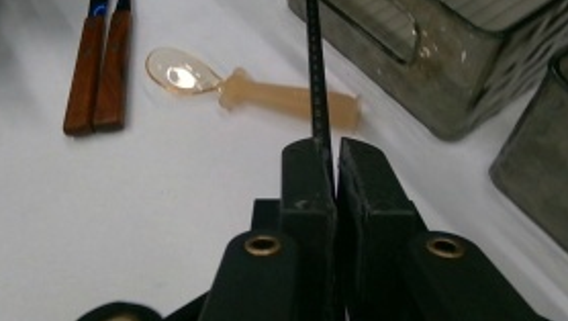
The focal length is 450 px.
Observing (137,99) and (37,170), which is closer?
(37,170)

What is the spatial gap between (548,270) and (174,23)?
0.259 metres

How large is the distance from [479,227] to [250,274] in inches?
6.76

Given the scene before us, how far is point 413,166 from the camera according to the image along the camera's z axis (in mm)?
225

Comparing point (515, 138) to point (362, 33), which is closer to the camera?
point (515, 138)

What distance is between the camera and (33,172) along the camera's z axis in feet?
0.807

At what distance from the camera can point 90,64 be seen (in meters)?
0.273

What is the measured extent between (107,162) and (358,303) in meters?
0.201

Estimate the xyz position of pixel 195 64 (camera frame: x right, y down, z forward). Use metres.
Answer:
(-0.055, -0.060, 0.274)

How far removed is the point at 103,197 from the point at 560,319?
219 mm

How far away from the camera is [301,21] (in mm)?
289

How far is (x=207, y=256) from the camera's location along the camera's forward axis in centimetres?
21.1

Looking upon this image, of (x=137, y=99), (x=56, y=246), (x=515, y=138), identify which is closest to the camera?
(x=515, y=138)

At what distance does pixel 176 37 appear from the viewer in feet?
0.959

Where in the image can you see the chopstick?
[313, 50]

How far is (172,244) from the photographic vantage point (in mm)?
216

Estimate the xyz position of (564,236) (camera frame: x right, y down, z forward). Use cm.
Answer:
(12.1, 3.2, 19.1)

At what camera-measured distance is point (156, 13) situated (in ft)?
1.011
